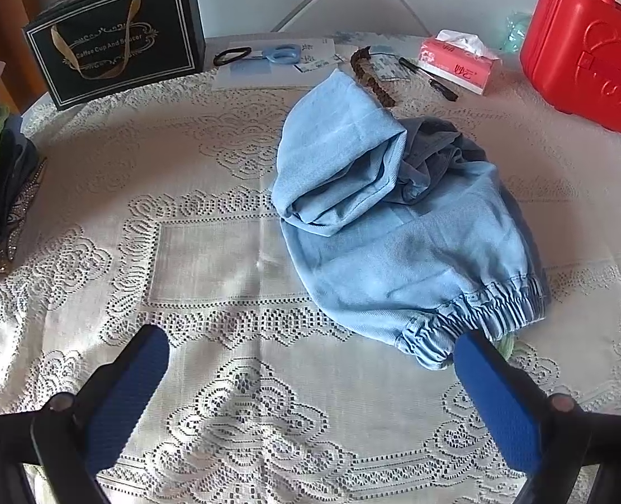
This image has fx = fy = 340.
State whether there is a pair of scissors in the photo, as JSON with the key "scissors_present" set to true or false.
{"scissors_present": true}
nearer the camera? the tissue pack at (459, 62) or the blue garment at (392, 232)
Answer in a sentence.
The blue garment is nearer.
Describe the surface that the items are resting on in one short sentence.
The items are on a surface covered with a pale, lace-patterned cloth.
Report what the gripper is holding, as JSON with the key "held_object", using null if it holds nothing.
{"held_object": null}
